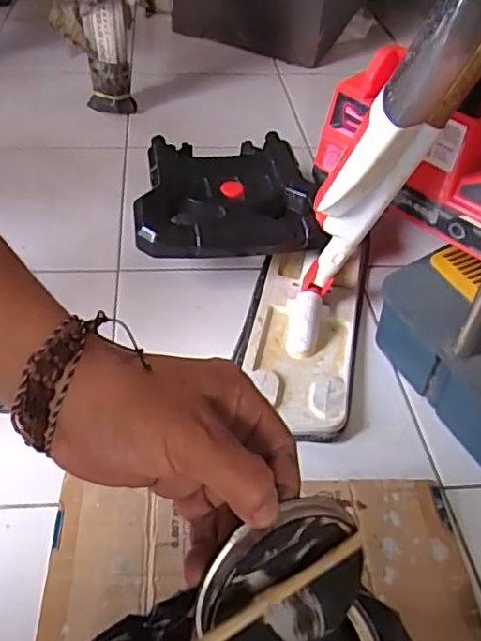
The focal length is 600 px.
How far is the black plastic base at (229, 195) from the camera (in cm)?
75.3
